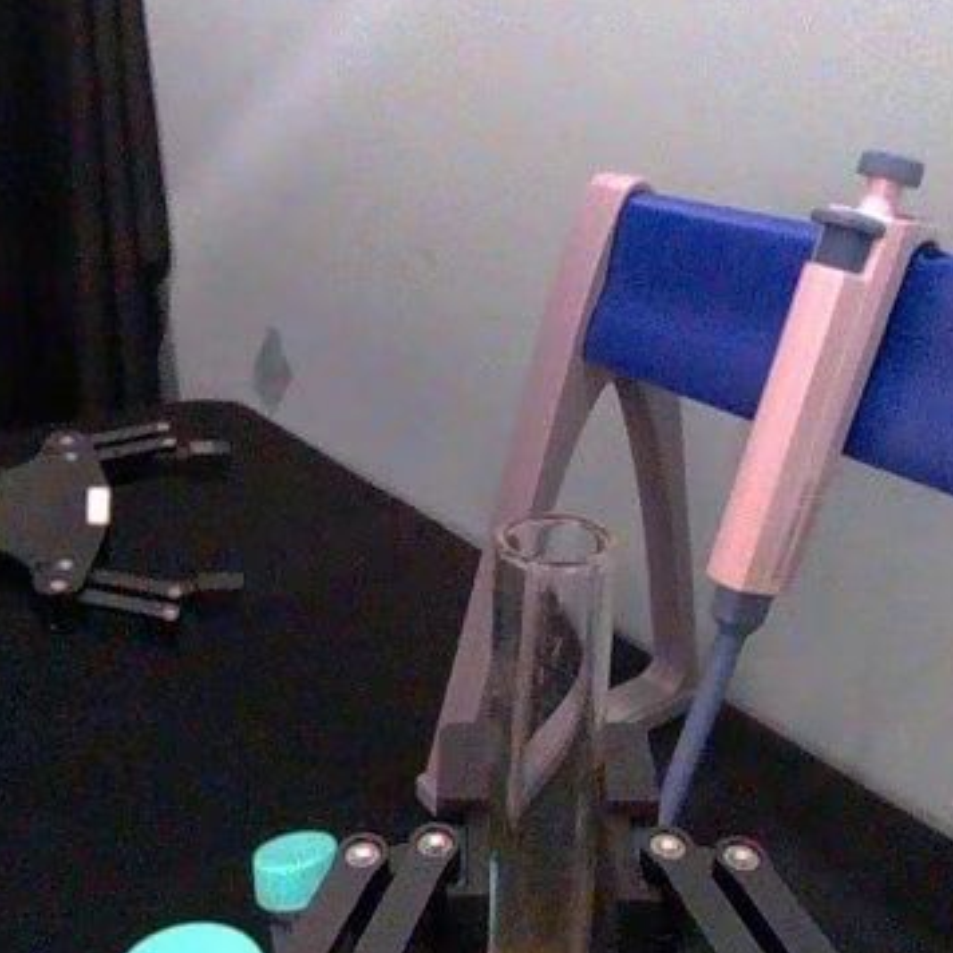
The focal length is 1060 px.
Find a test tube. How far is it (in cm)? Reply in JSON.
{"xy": [539, 874], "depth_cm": 14.2}
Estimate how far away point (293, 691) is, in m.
0.54
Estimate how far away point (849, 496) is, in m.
0.48
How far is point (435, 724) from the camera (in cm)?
52.5
